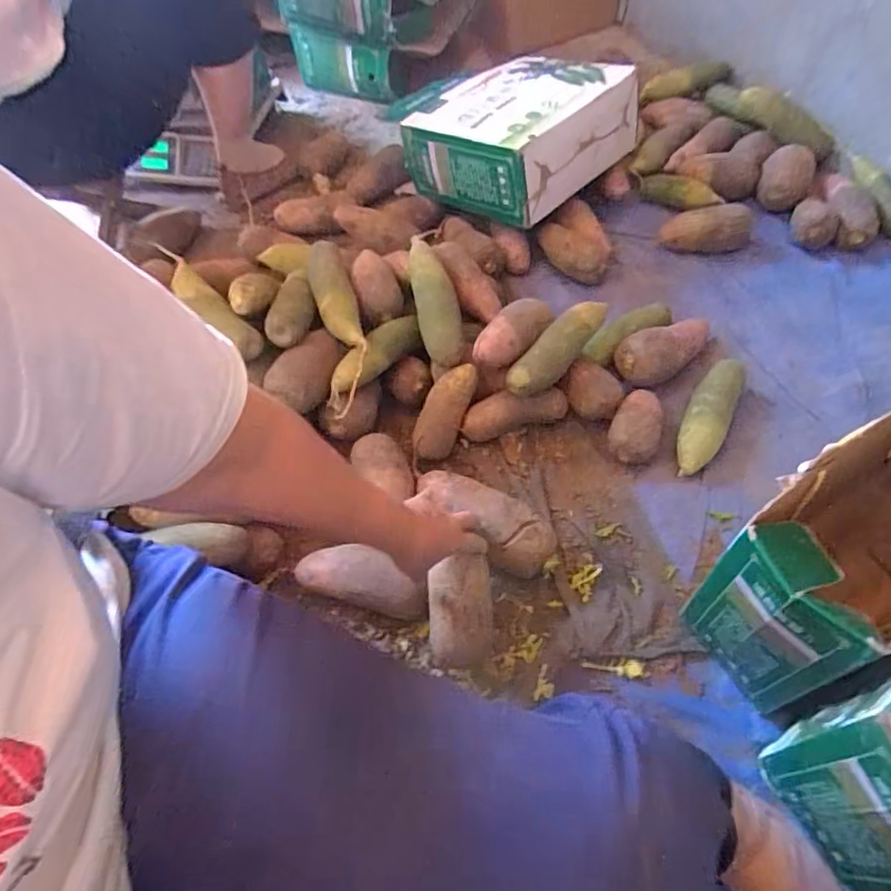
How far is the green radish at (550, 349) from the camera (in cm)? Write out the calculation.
Edges: (600, 303), (515, 395)
Actual span ~ 18.2 cm
Span in pixels = sqrt((600 - 515)**2 + (395 - 303)**2) = 125 px
Focal length ~ 570 px
Distance = focal length * actual span / span in pixels = 570 * 18.2 / 125 = 83.0 cm
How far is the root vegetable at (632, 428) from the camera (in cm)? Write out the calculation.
Edges: (637, 389), (637, 467)
Actual span ~ 11.2 cm
Span in pixels = 467 - 389 = 78 px
Distance = focal length * actual span / span in pixels = 570 * 11.2 / 78 = 81.8 cm
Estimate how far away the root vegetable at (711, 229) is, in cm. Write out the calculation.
Edges: (659, 232), (753, 227)
Actual span ~ 16.9 cm
Span in pixels = sqrt((753 - 659)**2 + (232 - 227)**2) = 94 px
Distance = focal length * actual span / span in pixels = 570 * 16.9 / 94 = 102.5 cm
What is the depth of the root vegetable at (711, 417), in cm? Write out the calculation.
Edges: (729, 358), (687, 477)
Actual span ~ 18.4 cm
Span in pixels = sqrt((729 - 687)**2 + (477 - 358)**2) = 126 px
Distance = focal length * actual span / span in pixels = 570 * 18.4 / 126 = 83.2 cm
